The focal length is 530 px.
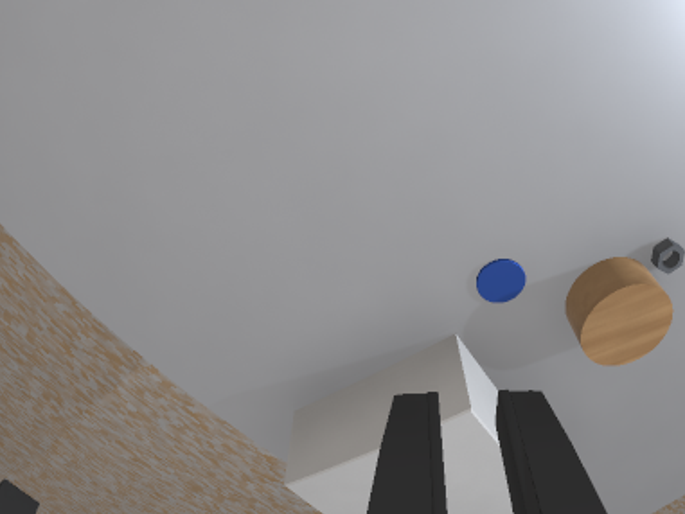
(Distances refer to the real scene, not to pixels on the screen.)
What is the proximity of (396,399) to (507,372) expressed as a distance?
0.160 m

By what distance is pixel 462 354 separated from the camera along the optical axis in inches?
8.36

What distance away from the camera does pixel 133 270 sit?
21.5 centimetres

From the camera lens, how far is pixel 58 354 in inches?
57.22

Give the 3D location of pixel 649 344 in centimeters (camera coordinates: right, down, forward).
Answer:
(12.9, 3.9, 19.5)

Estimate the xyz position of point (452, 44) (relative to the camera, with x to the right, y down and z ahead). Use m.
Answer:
(0.035, -0.071, 0.162)

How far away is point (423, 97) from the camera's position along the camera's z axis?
0.173 meters

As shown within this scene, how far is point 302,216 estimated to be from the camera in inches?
7.79

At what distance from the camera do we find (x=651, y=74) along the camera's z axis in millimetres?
160

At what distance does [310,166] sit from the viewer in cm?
18.8

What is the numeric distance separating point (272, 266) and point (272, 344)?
40 millimetres

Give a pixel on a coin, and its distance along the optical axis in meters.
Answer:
(500, 281), 0.205 meters

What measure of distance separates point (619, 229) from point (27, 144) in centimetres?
24.6

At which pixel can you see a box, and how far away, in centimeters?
(355, 434), 21.0 centimeters

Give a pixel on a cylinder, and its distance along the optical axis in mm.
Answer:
(617,311), 187 mm

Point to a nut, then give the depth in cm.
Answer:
(662, 252), 18.9 cm

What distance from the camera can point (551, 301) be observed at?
211 millimetres
